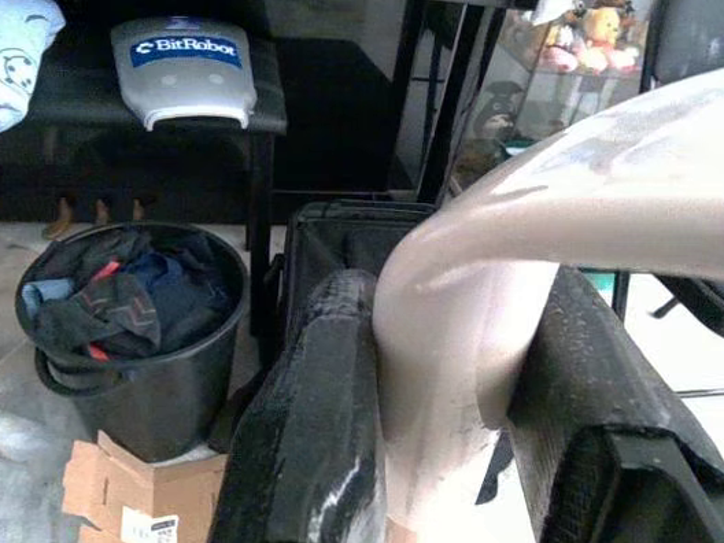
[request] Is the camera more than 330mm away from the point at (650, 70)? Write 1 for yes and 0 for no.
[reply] 1
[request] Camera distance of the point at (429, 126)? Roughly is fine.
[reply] 1204mm
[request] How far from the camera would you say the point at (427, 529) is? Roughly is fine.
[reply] 101mm
